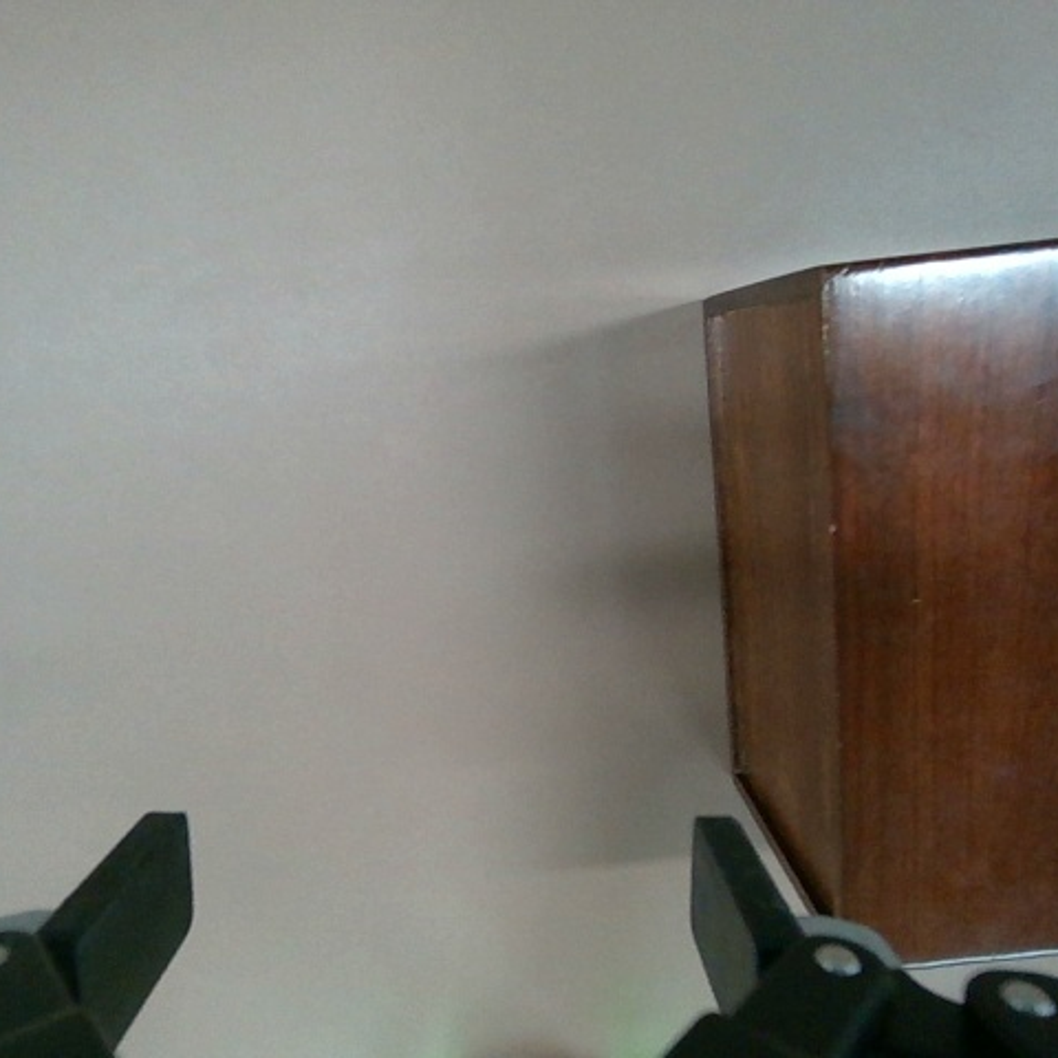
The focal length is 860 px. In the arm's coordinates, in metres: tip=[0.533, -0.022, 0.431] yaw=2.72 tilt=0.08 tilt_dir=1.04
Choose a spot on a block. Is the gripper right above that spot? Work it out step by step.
Block: at (955, 430)
Spot straight below the gripper: (484, 523)
Gap right in the image ≈ 0.212 m
Gap up in the image ≈ 0.069 m
Image right, in the arm's axes = (cos(yaw), sin(yaw)) = (cos(2.72), sin(2.72)) = (-0.912, 0.409)
Image up, in the arm's axes = (-sin(yaw), cos(yaw)) = (-0.409, -0.912)
Move = gap right · image right + gap up · image up = 0.212 · (-0.912, 0.409) + 0.069 · (-0.409, -0.912) = (-0.222, 0.024) m
New position = tip + move = (0.533, -0.022) + (-0.222, 0.024) = (0.311, 0.002) m
Distance to move = √((-0.222)² + 0.024²) = 0.223 m
Lined up (within 0.02 m)? 0.223 ≥ 0.02, so no
